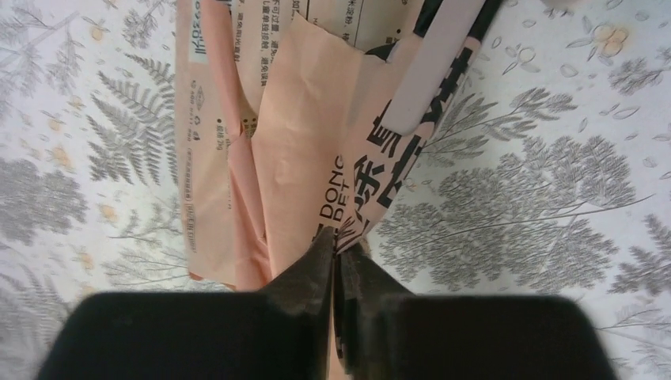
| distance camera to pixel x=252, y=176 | 16.8 centimetres |
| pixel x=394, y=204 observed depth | 23.0 centimetres |
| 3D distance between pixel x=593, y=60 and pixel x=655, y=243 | 11.5 centimetres |
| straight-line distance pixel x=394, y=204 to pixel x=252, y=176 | 10.2 centimetres |
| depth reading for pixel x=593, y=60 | 18.2 centimetres |
